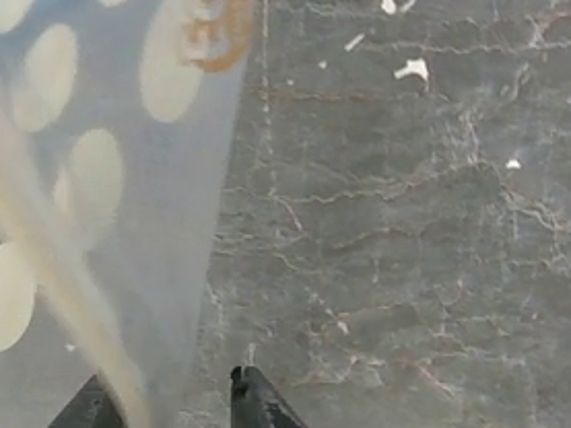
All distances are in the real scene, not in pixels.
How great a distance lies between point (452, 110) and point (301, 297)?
0.08 meters

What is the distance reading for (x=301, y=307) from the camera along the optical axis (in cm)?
27.9

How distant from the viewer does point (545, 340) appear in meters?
0.27

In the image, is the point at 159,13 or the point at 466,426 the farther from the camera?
the point at 159,13

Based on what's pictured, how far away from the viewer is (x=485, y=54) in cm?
28.6

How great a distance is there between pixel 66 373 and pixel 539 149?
0.18m

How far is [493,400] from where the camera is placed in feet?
0.89

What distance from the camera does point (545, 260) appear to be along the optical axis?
0.28 metres

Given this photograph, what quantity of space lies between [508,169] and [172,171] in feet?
0.38

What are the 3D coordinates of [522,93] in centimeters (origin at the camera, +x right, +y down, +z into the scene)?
(7.8, -3.9, 28.4)

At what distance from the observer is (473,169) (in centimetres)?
28.2

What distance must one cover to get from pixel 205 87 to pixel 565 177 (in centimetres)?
12.6

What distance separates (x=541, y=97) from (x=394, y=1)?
59mm

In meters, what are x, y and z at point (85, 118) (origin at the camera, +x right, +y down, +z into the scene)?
(-0.072, -0.034, 0.288)

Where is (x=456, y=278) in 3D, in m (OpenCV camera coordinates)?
(0.056, 0.022, 0.277)

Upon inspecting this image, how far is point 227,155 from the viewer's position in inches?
11.32

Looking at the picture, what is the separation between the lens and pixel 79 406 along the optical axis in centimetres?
11.7

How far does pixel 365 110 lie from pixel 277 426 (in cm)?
19.0

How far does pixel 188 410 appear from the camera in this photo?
276mm
